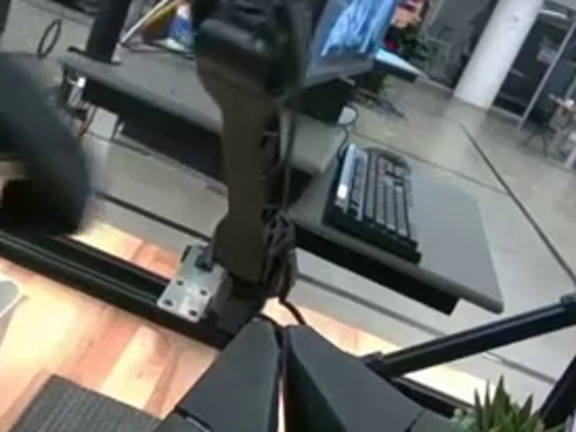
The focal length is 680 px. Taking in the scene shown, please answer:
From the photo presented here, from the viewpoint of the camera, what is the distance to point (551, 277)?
3927 millimetres

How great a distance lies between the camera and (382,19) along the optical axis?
1348 millimetres

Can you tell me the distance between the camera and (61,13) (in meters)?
4.751

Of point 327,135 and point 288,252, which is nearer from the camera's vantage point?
point 288,252

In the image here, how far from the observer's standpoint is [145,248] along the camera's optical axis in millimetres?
882

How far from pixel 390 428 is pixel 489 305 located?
99.2 centimetres

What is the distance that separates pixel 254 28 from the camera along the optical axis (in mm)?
479

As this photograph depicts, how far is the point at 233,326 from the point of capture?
75.0cm

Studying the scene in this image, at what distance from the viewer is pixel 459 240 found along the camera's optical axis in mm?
1189

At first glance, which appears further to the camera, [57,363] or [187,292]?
[187,292]

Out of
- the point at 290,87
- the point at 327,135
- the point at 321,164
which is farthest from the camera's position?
the point at 327,135

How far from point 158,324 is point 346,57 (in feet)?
2.218

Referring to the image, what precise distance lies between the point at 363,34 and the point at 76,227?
114.6 centimetres

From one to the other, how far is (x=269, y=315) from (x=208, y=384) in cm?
73.2

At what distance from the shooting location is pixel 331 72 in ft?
3.866

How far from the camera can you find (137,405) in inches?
23.77

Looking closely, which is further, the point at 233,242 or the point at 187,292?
the point at 187,292

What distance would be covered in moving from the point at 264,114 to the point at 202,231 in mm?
2551

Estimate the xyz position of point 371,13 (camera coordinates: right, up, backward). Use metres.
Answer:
(0.149, 0.369, -1.271)

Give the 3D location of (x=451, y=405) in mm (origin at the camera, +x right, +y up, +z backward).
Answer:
(186, -219, -797)

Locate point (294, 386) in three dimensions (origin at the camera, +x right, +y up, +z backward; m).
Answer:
(0.001, -0.023, -0.090)

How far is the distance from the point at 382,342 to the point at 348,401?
0.838 meters

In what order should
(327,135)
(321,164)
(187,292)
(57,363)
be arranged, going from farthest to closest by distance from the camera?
(327,135)
(321,164)
(187,292)
(57,363)
